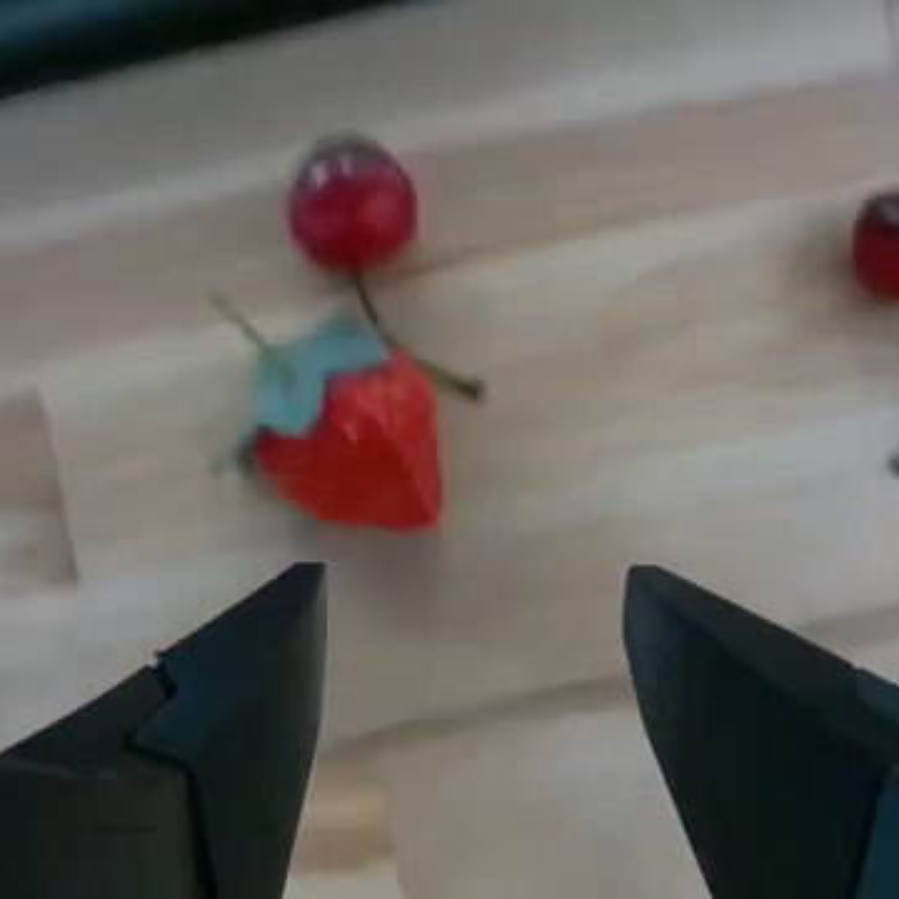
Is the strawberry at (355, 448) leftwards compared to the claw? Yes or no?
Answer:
yes
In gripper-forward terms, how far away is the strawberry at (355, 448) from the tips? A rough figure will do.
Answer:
The strawberry at (355, 448) lies ahead of the gripper tips, along the gripper axis, by 2 centimeters.
